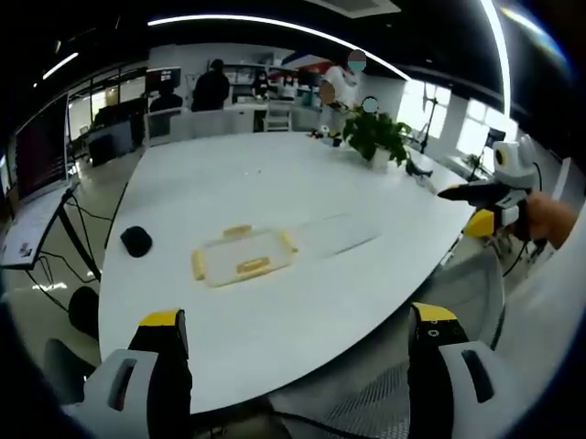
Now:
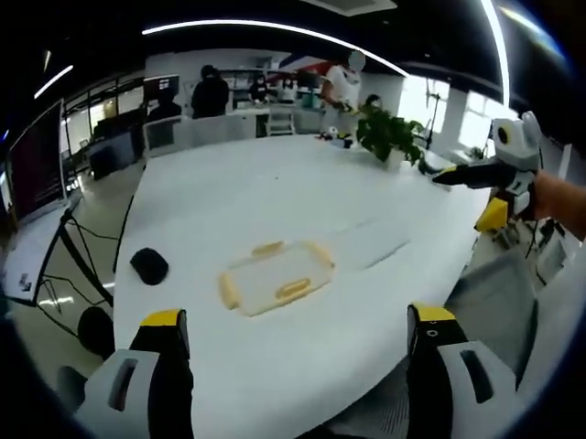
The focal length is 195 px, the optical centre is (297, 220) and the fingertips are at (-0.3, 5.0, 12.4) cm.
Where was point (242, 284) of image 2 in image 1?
[209, 260]
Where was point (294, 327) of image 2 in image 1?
[249, 301]
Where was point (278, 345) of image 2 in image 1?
[233, 314]
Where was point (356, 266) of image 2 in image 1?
[320, 253]
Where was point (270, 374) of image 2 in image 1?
[222, 340]
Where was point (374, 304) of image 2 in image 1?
[331, 289]
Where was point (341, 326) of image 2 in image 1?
[293, 305]
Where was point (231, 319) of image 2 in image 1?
[197, 289]
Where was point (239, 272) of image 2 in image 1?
[210, 250]
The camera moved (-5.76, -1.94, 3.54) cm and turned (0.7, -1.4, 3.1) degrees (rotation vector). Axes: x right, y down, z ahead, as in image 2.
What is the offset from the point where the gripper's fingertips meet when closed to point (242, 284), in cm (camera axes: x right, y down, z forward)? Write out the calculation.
Same point in image 1: (209, 260)
Lens distortion: too large to triangulate
Depth by eye ≈ 31.1 cm
Right of the camera ≈ -9.5 cm
Down from the camera ≈ 11.0 cm
Offset = (right, down, depth) - fingertips = (-9.5, 11.0, 31.1) - (-0.3, 5.0, 12.4) = (-9.2, 6.0, 18.7) cm
Between the fingers? no
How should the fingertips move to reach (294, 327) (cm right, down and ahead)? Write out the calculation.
Same point in image 1: (249, 301)
Lens distortion: too large to triangulate
Depth by eye ≈ 25.7 cm
Right of the camera ≈ -0.5 cm
Down from the camera ≈ 16.0 cm
Offset = (right, down, depth) - fingertips = (-0.5, 16.0, 25.7) - (-0.3, 5.0, 12.4) = (-0.2, 11.0, 13.3) cm
Between the fingers? no
